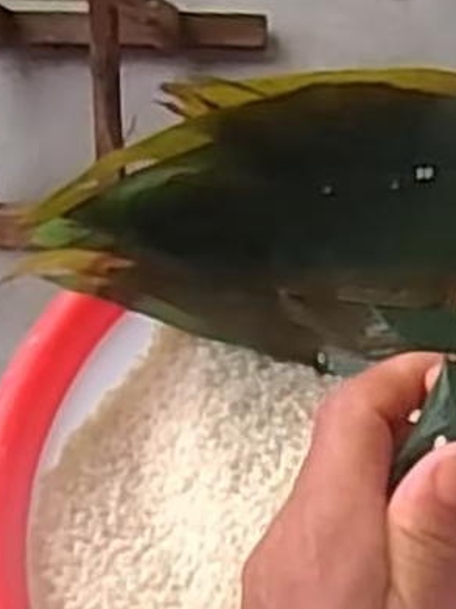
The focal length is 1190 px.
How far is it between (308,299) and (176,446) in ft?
0.34

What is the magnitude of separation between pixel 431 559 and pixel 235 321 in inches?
11.59

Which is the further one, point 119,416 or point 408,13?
point 408,13

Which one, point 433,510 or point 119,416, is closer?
point 433,510

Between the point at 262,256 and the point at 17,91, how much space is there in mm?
636

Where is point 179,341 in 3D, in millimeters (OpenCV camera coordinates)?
(-23, 18, 571)

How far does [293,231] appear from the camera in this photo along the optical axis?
0.57m

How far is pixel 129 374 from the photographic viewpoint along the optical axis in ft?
1.87

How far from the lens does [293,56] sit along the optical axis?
114.8 centimetres

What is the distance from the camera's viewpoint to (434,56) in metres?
1.12

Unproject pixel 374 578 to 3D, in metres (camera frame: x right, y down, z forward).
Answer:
(0.035, 0.066, 0.282)

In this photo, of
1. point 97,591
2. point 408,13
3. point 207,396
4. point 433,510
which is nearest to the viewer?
point 433,510

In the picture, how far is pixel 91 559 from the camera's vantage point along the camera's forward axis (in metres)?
0.49

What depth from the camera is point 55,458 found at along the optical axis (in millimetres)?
530

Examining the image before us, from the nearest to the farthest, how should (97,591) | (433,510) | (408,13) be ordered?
(433,510)
(97,591)
(408,13)

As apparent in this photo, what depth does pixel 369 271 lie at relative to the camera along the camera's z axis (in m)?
0.57

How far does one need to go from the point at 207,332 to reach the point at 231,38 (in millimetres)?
626

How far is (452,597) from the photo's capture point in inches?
11.31

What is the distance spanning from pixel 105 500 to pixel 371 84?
0.23 meters

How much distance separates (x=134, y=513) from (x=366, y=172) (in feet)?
0.63

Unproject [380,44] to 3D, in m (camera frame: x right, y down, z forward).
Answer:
(0.142, -0.242, 1.140)

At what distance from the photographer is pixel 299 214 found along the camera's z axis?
56.9 centimetres
